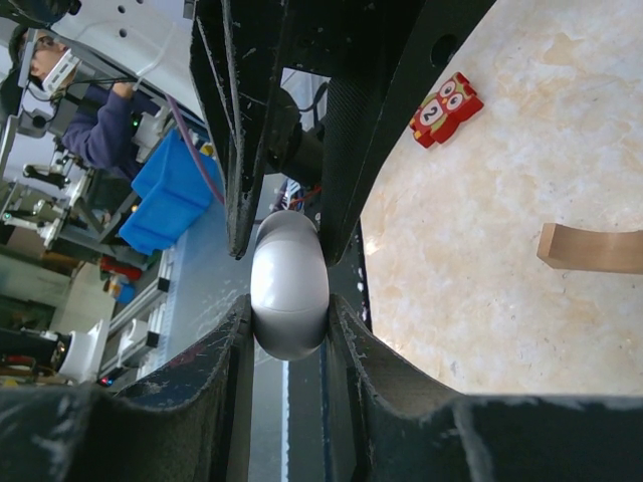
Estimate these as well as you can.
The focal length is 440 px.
viewer distance to the spot at pixel (24, 377) - 100.0 cm.
the spot at pixel (468, 356) / the spot at pixel (24, 377) distance - 108.4 cm.
measured depth of the spot at pixel (255, 308) - 12.5 cm.
the spot at pixel (282, 226) z-depth - 14.5 cm.
camera-to-spot at pixel (497, 188) distance - 37.4 cm.
the spot at pixel (468, 356) observed depth - 33.5 cm.
